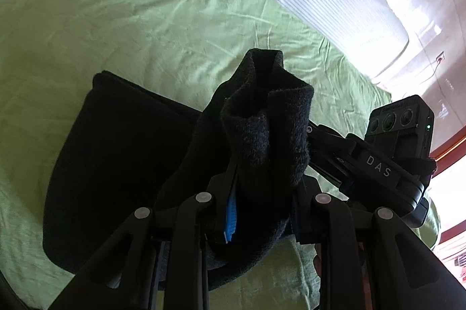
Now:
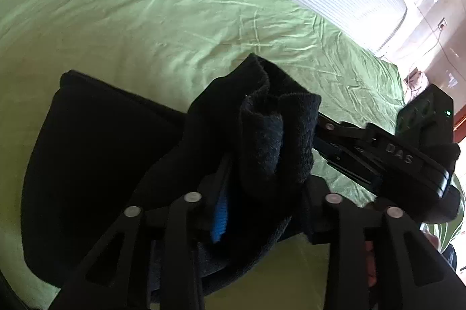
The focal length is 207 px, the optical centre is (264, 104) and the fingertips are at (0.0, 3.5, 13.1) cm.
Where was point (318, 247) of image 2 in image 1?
[309, 247]
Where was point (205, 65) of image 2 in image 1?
[223, 77]
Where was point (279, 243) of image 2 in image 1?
[279, 241]
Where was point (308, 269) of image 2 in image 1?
[303, 269]
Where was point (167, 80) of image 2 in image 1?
[192, 89]
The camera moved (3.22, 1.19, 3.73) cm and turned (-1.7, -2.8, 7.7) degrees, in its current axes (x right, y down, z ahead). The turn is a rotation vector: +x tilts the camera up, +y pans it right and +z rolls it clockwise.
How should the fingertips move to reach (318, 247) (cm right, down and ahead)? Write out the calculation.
In image 1: (309, 247)
Lens distortion: too large to triangulate
Depth ~ 17.0 cm
Right of the camera ~ 5.5 cm
Down from the camera ~ 14.7 cm
Offset = (right, down, depth) - fingertips = (5.5, 14.7, 17.0) - (0.0, 3.5, 13.1) = (5.5, 11.2, 3.9) cm
Between the fingers? no
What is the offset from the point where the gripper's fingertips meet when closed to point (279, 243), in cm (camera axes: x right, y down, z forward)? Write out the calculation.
In image 1: (279, 241)
Lens distortion: too large to triangulate
Depth ~ 16.3 cm
Right of the camera ~ 1.4 cm
Down from the camera ~ 13.0 cm
Offset = (right, down, depth) - fingertips = (1.4, 13.0, 16.3) - (0.0, 3.5, 13.1) = (1.4, 9.5, 3.2) cm
Between the fingers? no
